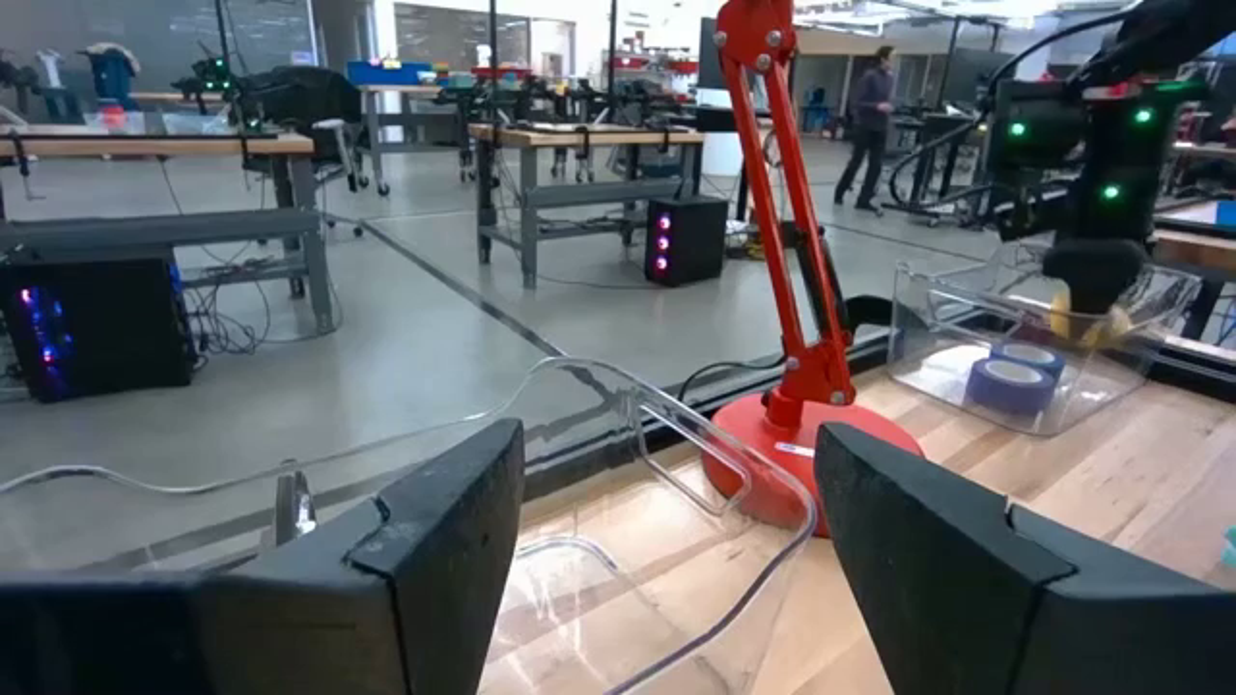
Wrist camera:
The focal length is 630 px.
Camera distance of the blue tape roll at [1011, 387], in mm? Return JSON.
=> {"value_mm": 521}
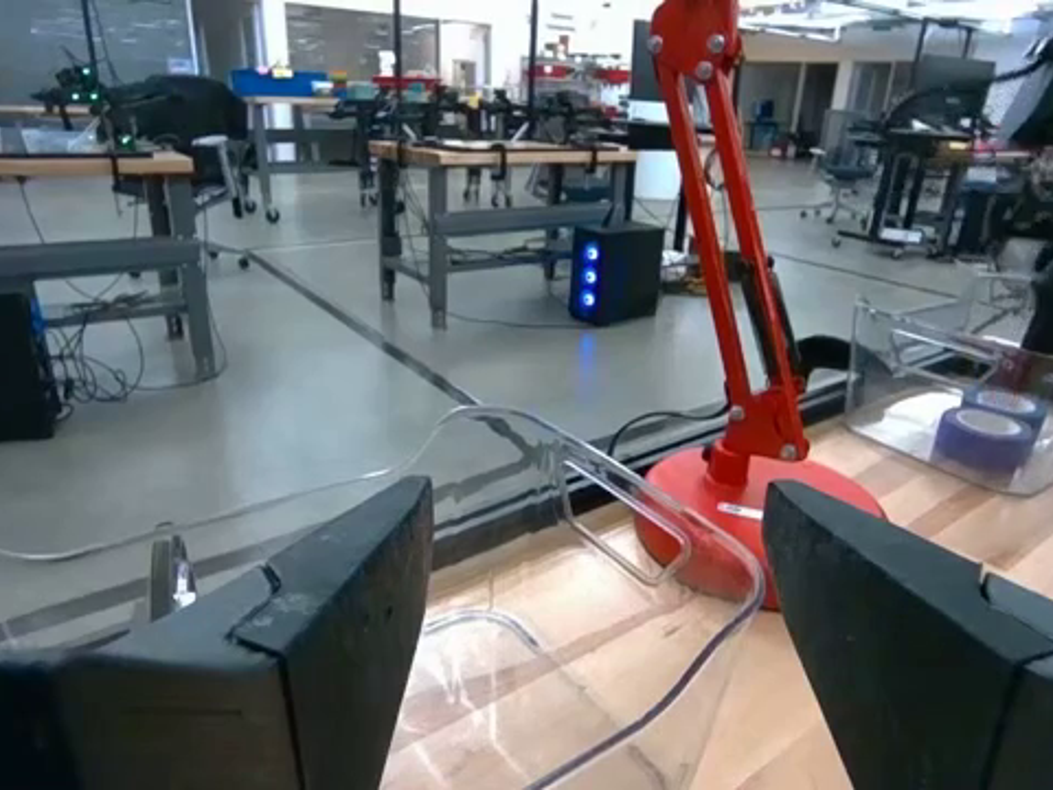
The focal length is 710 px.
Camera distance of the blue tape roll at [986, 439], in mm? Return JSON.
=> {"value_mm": 520}
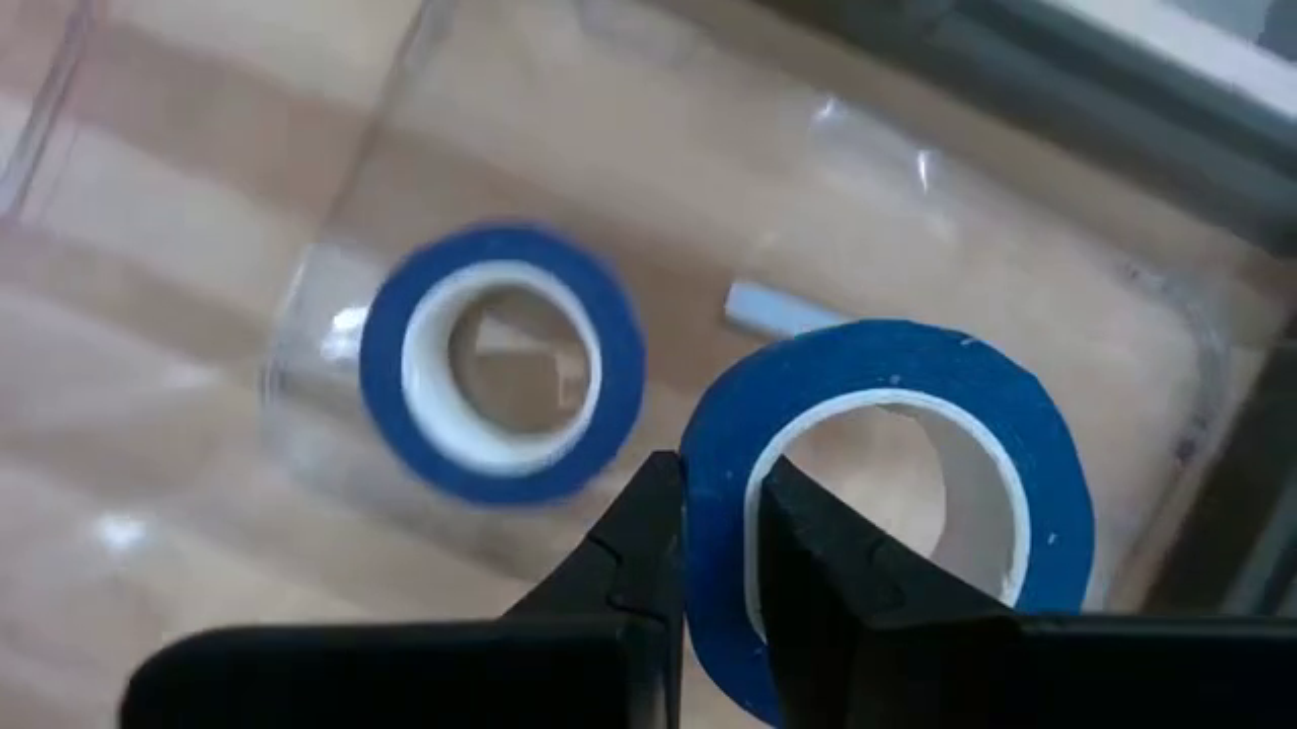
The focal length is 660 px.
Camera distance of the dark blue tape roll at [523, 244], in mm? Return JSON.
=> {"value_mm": 141}
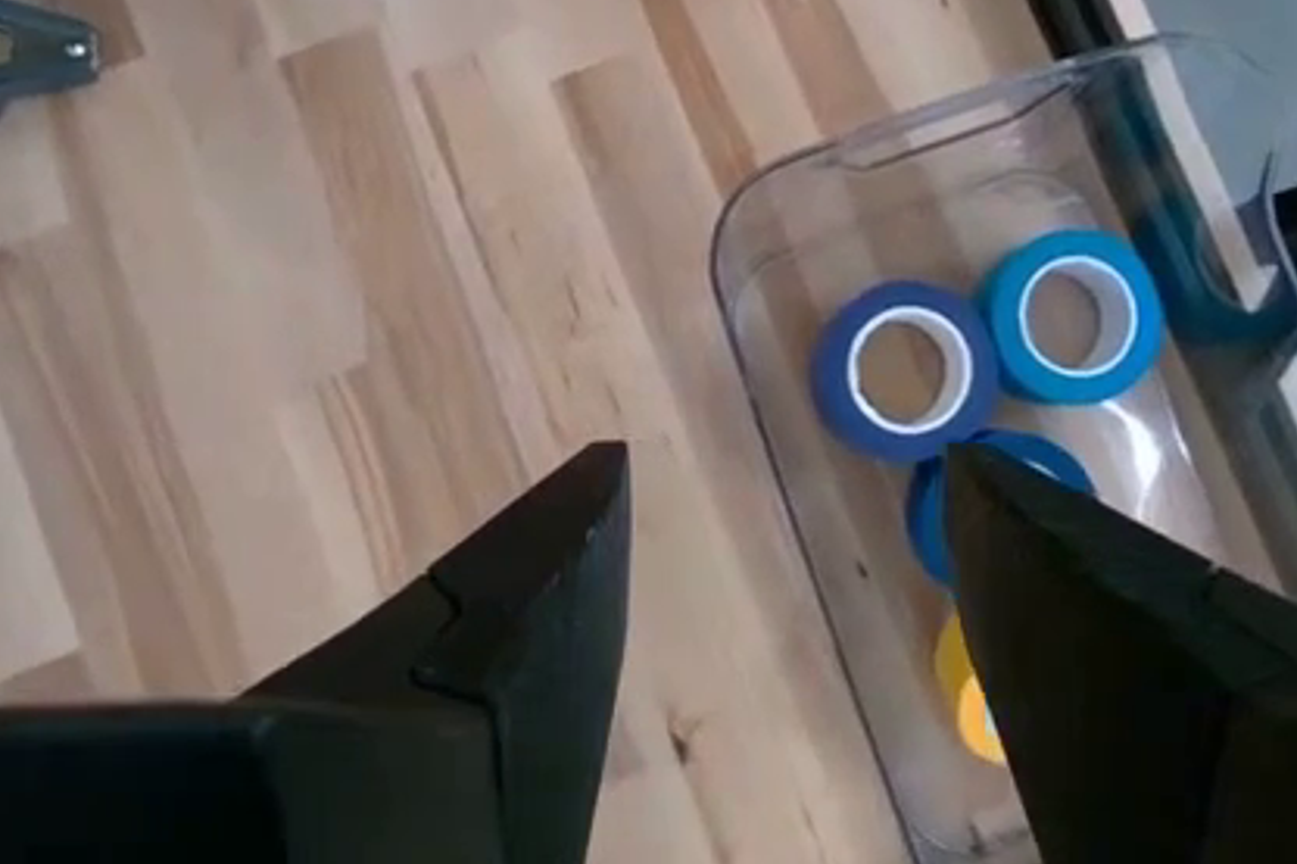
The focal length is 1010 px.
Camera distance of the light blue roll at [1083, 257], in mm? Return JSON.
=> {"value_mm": 353}
